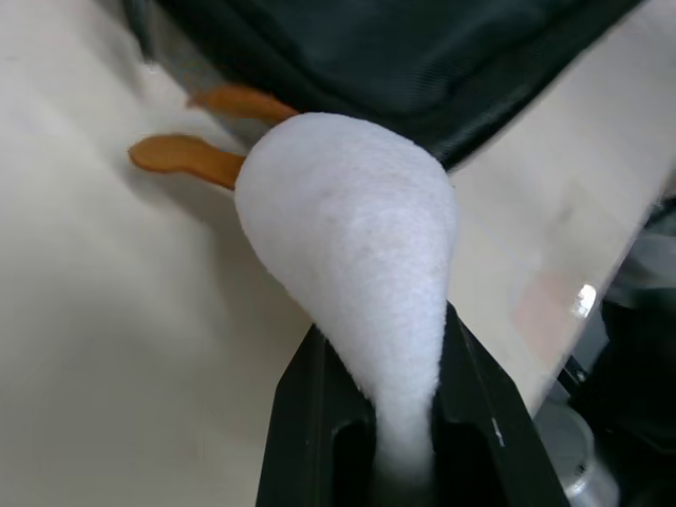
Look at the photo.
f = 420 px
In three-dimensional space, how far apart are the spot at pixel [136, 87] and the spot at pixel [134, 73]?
around 0.5 centimeters
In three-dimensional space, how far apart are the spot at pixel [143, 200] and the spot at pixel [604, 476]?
around 36.2 centimeters
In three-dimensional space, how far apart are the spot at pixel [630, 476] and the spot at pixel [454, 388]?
around 35.2 centimeters
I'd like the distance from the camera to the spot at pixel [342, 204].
around 6.5 centimeters
